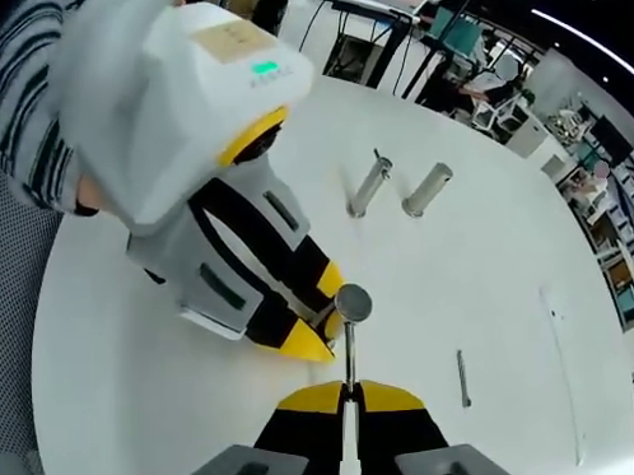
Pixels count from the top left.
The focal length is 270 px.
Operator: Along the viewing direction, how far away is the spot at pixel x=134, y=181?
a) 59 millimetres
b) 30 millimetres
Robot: a) 59 millimetres
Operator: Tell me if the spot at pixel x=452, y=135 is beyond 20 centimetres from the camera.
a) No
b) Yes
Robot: b) Yes
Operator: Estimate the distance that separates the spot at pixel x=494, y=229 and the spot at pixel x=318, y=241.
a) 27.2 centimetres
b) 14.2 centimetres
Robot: a) 27.2 centimetres
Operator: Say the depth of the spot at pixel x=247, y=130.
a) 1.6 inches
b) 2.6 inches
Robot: b) 2.6 inches
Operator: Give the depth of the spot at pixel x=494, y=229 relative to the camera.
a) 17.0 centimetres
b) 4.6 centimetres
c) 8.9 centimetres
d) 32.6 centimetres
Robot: d) 32.6 centimetres
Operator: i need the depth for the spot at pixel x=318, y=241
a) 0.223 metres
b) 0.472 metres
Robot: a) 0.223 metres
